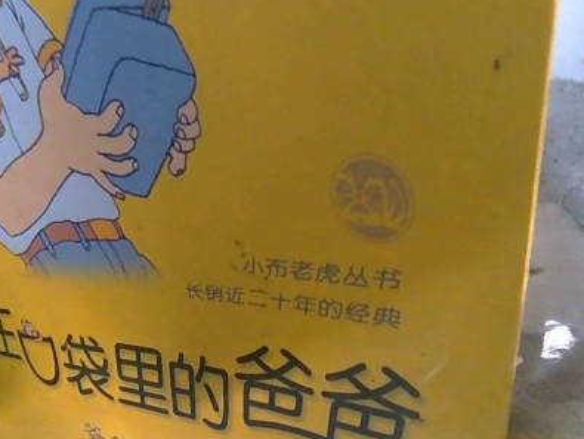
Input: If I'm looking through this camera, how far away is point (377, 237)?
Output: 0.071 m.
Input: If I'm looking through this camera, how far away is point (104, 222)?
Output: 0.094 m.
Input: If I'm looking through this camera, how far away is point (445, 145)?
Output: 0.063 m.
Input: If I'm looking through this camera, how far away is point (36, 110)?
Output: 0.092 m.
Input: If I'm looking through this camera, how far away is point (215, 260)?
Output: 0.086 m.
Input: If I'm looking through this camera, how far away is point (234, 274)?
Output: 0.085 m.
